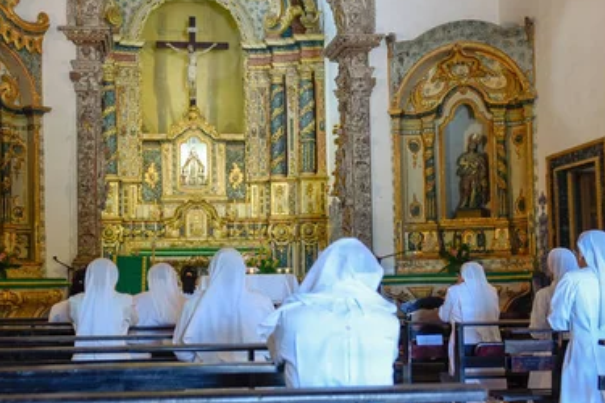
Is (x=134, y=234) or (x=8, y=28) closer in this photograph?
(x=8, y=28)

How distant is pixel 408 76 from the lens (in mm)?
14944

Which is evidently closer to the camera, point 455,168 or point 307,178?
point 455,168

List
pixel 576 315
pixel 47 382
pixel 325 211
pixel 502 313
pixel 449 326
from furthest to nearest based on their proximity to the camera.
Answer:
pixel 325 211, pixel 502 313, pixel 449 326, pixel 576 315, pixel 47 382

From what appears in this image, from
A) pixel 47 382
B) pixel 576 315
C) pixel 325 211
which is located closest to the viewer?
pixel 47 382

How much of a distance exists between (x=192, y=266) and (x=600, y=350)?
12.0 meters

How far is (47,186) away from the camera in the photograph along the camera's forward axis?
1414 centimetres

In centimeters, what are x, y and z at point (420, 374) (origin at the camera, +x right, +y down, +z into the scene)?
(148, 218, 1151)

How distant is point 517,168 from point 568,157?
1.42 m

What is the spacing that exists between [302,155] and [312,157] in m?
0.20

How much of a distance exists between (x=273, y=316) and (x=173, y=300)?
5.28 metres

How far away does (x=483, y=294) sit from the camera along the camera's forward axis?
971 cm

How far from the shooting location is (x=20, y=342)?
22.9ft

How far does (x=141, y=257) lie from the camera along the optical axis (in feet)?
55.4

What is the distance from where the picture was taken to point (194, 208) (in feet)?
61.5

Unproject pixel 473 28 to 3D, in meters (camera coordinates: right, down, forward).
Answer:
(2.72, -2.77, 14.80)

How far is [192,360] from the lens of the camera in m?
6.86

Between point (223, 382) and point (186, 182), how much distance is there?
1468 centimetres

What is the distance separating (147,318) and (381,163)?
22.7 ft

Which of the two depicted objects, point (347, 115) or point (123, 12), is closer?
point (347, 115)

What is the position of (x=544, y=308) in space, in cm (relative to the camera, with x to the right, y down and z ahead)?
(236, 105, 901)

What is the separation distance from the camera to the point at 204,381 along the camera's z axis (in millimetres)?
4531

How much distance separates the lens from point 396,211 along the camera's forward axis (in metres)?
15.0
